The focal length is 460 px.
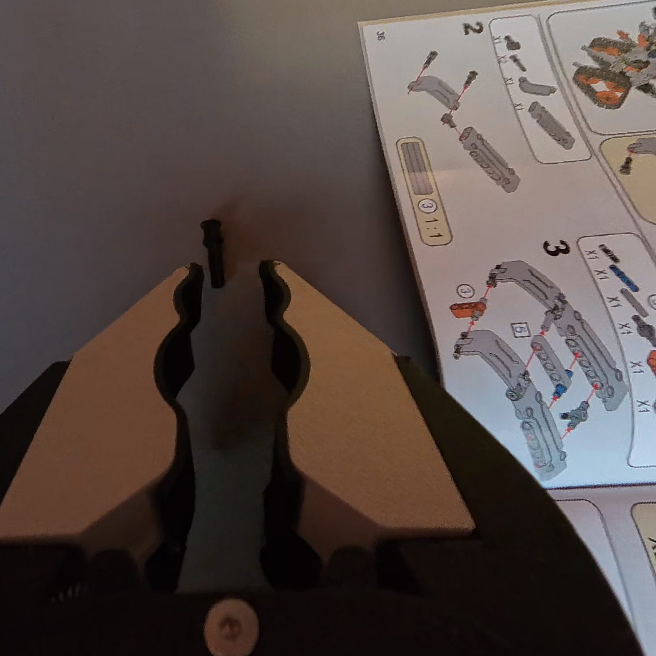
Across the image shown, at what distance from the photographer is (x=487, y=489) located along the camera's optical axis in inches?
3.00

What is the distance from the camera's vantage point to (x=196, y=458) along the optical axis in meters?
0.141

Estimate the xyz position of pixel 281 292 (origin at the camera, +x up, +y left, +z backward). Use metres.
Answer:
(0.009, 0.013, -0.118)

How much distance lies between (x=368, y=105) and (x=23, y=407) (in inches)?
6.33

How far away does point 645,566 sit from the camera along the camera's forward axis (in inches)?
5.65

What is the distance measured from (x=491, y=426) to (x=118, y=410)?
0.336ft

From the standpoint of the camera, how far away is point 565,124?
18.1 centimetres

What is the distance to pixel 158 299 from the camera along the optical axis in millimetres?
108

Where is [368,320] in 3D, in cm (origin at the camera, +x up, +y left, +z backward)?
(0.3, -1.1, -15.9)

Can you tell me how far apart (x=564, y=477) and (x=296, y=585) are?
0.081m

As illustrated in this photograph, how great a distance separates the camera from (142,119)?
0.169 m

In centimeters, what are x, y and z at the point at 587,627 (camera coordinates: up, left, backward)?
(-3.4, -2.9, -6.2)

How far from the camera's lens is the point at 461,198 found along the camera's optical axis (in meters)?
0.165

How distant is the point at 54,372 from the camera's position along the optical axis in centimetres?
8.3

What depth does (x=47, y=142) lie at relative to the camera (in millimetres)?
162
